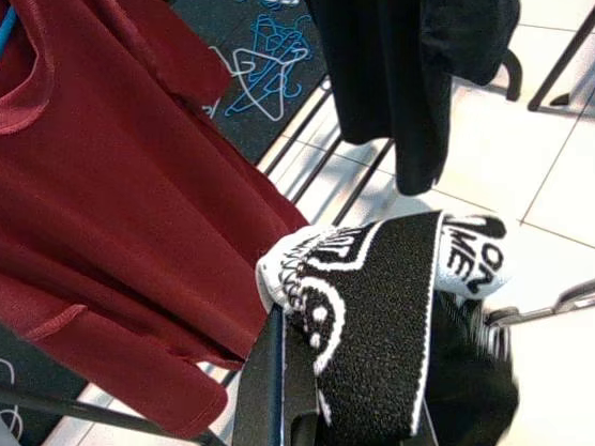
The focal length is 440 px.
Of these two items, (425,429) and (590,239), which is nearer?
(425,429)

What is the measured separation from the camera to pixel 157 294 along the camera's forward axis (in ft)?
1.224

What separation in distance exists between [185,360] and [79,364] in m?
0.105

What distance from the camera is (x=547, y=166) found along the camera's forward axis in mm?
958

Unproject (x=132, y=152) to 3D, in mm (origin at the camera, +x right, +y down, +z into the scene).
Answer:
(-142, -61, 368)

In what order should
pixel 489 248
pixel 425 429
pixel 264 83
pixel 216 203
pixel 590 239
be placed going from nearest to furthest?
1. pixel 425 429
2. pixel 489 248
3. pixel 216 203
4. pixel 590 239
5. pixel 264 83

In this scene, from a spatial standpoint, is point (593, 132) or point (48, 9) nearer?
point (48, 9)

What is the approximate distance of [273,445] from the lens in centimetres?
6.7

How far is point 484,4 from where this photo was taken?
0.431 metres

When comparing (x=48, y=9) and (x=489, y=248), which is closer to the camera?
(x=489, y=248)

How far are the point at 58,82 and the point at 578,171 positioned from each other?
995mm

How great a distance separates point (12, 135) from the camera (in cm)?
27.1

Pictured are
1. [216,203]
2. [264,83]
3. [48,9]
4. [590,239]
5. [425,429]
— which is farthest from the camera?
[264,83]

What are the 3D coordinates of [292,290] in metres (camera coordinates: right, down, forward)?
(-0.001, 0.014, 0.088)

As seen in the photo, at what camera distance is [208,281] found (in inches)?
17.10

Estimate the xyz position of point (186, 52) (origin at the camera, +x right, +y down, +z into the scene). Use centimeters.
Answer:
(-12.0, -18.4, 46.3)

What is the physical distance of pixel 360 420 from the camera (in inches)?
2.55

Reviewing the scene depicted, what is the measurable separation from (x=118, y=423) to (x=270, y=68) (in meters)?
1.150

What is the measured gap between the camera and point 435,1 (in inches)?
17.58

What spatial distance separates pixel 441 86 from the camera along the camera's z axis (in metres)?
0.548

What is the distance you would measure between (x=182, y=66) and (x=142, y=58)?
0.056 meters

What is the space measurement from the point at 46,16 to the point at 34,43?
2.7 cm

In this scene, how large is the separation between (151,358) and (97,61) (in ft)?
0.808
